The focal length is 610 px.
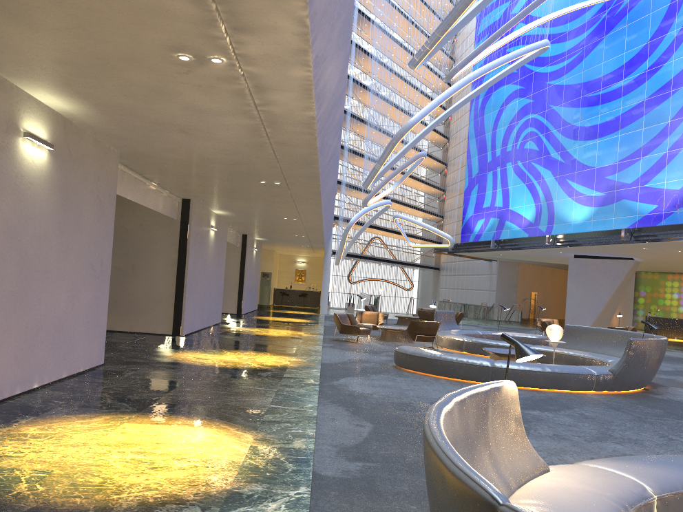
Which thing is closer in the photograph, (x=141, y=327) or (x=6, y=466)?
(x=6, y=466)

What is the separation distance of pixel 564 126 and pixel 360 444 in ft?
98.1

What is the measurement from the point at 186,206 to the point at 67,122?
7.33m

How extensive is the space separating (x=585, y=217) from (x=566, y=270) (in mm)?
24181

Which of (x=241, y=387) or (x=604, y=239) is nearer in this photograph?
(x=241, y=387)

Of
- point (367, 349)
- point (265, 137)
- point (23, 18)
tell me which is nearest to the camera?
point (23, 18)

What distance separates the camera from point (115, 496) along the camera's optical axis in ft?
13.4

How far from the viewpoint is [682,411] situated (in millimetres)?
9178

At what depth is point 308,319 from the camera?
25850 mm

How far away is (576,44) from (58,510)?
33.8 m

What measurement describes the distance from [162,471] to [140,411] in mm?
2169

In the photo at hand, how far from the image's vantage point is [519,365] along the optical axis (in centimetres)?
1038

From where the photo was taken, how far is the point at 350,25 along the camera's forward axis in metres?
6.15

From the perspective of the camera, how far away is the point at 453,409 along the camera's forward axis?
3.09 meters

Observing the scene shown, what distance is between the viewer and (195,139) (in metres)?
8.65

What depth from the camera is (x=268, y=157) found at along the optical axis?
955 cm

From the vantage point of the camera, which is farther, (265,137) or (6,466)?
(265,137)

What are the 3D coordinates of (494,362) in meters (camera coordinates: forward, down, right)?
(10.57, 1.85, 2.66)

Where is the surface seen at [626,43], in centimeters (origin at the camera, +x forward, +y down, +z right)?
(2859, -980, 1310)

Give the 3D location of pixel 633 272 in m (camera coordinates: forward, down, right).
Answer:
(32.52, 0.87, 15.49)

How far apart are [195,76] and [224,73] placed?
12.9 inches

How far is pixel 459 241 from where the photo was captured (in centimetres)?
5503

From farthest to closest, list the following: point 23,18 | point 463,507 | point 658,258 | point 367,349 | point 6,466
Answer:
point 658,258, point 367,349, point 23,18, point 6,466, point 463,507
